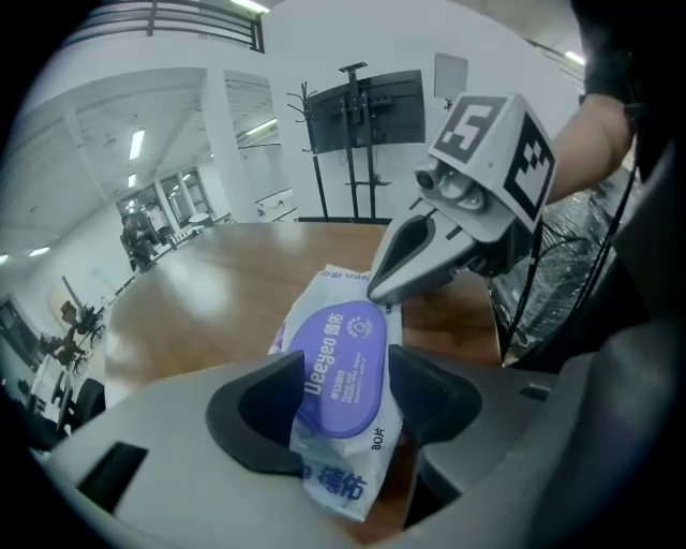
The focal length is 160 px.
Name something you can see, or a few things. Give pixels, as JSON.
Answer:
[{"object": "wet wipes pack", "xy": [340, 477]}]

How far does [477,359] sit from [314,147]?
1.966 metres

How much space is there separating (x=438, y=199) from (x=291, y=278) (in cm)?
22.3

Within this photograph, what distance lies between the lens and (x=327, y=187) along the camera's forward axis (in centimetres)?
206.6

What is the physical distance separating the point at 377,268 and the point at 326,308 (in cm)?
6.5

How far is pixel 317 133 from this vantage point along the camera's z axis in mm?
1493

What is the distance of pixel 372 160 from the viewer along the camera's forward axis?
137.1cm

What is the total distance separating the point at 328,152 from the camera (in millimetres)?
1740

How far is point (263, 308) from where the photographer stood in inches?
8.15

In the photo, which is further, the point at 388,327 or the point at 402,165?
the point at 402,165

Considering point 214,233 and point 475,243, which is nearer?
point 475,243

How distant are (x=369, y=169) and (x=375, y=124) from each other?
1.478ft

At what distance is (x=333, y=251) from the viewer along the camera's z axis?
0.295 m

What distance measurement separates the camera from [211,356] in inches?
5.99

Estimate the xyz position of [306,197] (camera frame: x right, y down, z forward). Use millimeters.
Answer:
(-618, -1163, 2377)

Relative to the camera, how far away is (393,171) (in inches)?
62.03

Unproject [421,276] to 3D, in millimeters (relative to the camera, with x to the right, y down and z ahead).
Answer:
(60, 3, 120)

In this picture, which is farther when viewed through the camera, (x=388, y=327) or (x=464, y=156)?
(x=388, y=327)
